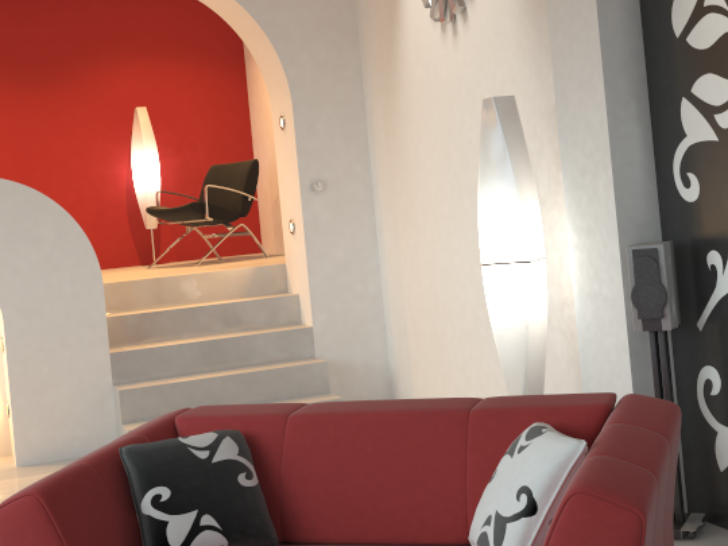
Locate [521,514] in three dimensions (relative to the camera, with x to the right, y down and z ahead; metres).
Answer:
(0.40, 0.61, 3.09)

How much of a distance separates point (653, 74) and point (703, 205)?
1.92 ft

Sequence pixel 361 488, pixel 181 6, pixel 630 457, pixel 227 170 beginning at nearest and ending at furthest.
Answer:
pixel 630 457
pixel 361 488
pixel 227 170
pixel 181 6

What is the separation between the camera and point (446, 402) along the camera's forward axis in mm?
3724

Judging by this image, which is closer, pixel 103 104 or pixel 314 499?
pixel 314 499

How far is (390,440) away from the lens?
364cm

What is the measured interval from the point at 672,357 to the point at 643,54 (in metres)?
1.23

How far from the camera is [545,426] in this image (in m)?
3.34

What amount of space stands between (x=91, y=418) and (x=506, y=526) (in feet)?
15.3

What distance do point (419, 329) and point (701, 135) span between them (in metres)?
3.17

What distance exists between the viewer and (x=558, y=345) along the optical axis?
573 cm

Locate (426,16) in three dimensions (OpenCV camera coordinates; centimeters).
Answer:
(36, -146, 675)

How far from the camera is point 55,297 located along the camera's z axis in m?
7.23

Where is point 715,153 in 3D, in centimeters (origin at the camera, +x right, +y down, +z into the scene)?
(130, -45, 441)

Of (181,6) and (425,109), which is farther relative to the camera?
(181,6)

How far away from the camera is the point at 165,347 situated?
746cm

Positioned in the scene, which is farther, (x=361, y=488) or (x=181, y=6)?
(x=181, y=6)

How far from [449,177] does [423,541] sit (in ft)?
11.3

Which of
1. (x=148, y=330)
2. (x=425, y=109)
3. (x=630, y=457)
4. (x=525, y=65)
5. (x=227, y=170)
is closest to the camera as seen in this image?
(x=630, y=457)

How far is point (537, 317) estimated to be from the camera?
17.1 feet

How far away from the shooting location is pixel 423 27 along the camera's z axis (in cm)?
680

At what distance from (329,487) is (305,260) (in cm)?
419

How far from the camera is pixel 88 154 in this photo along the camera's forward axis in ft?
33.5
